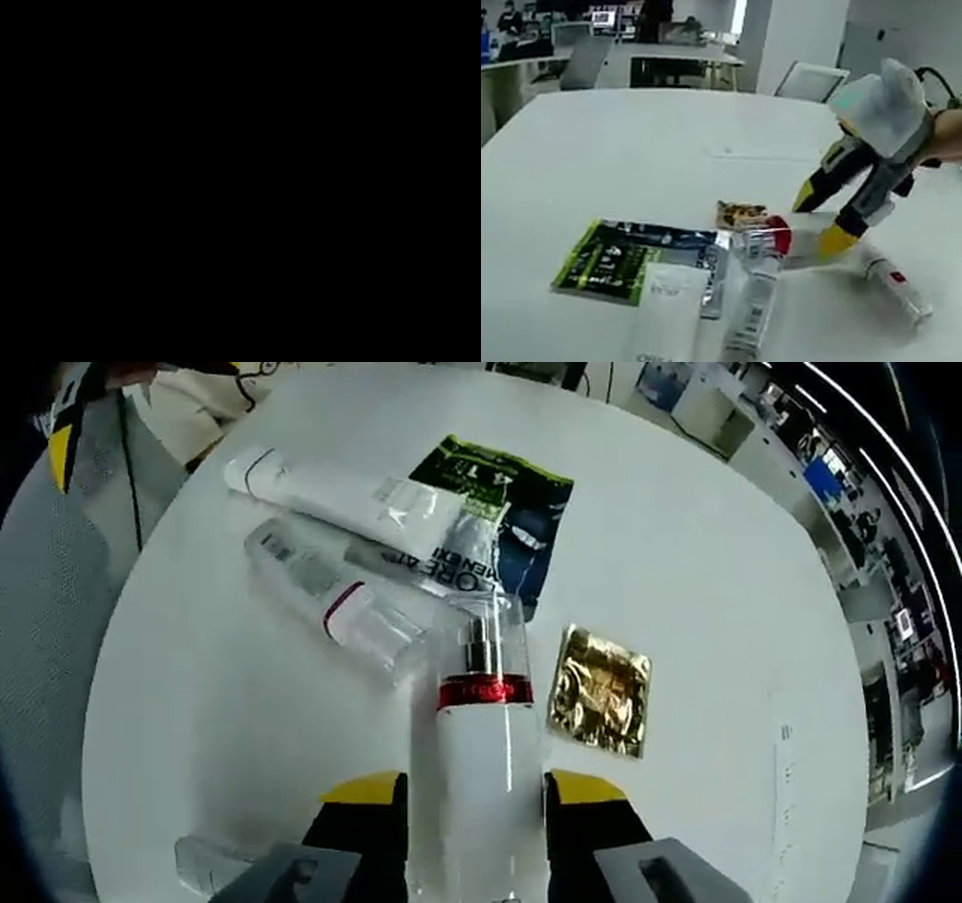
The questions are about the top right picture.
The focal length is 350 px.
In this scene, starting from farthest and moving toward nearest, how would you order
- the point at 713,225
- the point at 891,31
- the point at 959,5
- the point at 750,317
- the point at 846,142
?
the point at 891,31
the point at 959,5
the point at 713,225
the point at 846,142
the point at 750,317

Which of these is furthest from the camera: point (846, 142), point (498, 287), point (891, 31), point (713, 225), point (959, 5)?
point (891, 31)

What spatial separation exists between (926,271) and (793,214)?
19.6 centimetres

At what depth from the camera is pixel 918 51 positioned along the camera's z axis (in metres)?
2.702

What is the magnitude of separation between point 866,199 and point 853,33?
3922 millimetres

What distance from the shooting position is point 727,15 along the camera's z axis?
5792mm

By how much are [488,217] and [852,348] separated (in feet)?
1.454

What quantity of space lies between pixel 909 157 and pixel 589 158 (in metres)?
0.469

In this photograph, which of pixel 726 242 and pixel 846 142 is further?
pixel 726 242

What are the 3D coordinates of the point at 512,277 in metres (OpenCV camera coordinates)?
(-0.207, 0.083, 0.284)

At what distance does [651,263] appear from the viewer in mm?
316

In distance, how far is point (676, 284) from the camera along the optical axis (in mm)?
284

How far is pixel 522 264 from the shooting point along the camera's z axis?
0.993 feet

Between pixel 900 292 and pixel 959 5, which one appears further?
pixel 959 5

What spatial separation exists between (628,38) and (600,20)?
1.836 feet

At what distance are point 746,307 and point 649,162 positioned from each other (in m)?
0.353

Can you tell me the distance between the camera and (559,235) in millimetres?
354

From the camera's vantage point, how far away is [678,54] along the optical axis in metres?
2.559

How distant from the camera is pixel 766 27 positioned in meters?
2.702

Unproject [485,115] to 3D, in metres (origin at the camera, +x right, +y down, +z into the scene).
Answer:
(-1.805, -0.610, 2.176)

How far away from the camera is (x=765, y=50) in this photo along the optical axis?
279.1 centimetres

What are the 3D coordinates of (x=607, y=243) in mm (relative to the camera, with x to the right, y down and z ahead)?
(-121, 62, 346)

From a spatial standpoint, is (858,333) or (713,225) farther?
(713,225)
